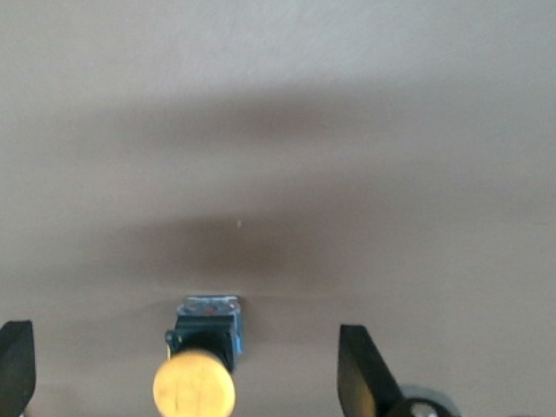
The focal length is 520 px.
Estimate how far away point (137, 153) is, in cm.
31.0
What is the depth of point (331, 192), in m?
0.302
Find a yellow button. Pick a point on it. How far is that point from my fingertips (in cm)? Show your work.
Where the fingertips would meet: pixel (191, 338), depth ≈ 16.4 cm
Yellow button: pixel (193, 385), depth ≈ 24.0 cm
Forward = object depth - fingertip depth = 24.0 - 16.4 = 7.6 cm
Right of the fingertips ≈ -0.4 cm
Down from the fingertips ≈ 5.0 cm
Straight-line distance = √(forward² + right² + down²) = √(7.6² + (-0.4)² + 5.0²) = 9.1 cm
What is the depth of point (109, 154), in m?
0.311
